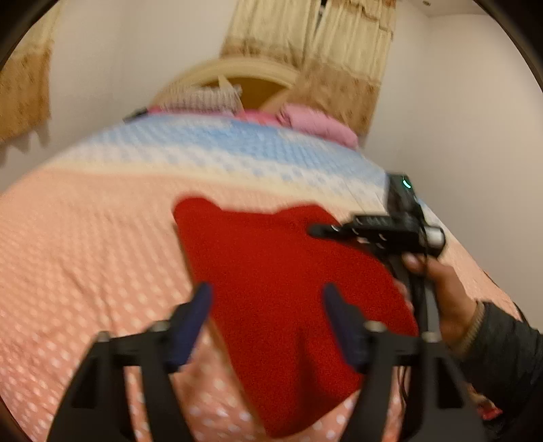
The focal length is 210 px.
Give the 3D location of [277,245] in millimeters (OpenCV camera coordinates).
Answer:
(11, 14, 207)

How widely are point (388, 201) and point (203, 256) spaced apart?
0.23m

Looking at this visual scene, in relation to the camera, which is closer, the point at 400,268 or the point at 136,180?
the point at 400,268

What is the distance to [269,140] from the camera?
0.80 meters

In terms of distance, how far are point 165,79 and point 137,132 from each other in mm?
1134

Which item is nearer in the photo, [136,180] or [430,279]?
[430,279]

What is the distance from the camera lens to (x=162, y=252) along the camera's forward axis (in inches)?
9.09

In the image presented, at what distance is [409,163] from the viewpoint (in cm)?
151.8

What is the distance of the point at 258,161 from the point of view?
1.823ft

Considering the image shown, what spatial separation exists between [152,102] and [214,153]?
1493 millimetres

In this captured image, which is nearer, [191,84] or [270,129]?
[270,129]

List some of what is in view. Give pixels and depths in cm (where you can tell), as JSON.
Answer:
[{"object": "striped pillow", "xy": [207, 99], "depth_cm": 121.8}, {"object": "dotted pink bedspread", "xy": [85, 258]}, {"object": "pink pillow", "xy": [316, 122], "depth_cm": 117.6}, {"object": "red knitted garment", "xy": [282, 279]}]

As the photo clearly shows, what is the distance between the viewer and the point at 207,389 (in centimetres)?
12.7

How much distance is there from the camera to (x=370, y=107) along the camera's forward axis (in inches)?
56.09

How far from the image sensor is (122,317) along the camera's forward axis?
15.1 centimetres

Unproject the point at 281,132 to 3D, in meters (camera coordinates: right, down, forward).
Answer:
(0.081, -0.532, 1.030)

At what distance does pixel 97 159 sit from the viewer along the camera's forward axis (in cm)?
40.4

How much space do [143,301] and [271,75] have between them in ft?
5.68
